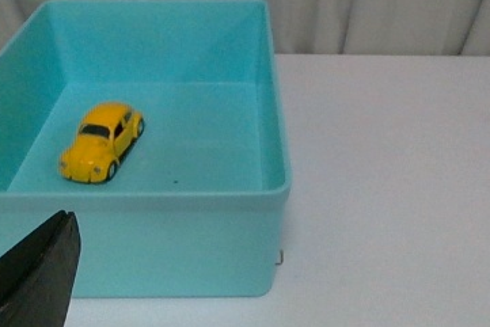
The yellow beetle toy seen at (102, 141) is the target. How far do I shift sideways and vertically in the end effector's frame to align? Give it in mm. left 125 millimeters, down 191 millimeters
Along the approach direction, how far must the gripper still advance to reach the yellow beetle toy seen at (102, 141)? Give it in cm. 30.6 centimeters
